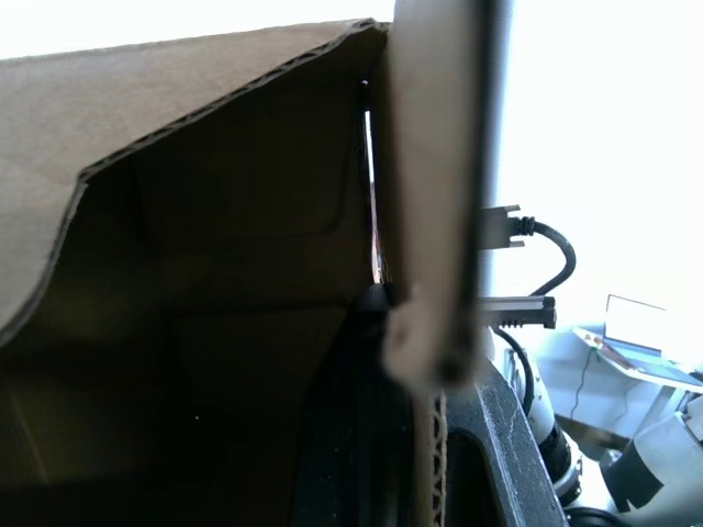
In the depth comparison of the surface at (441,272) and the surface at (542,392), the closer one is the surface at (441,272).
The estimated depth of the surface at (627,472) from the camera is 13.0 in.
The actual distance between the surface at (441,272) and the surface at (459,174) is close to 0.5 in.
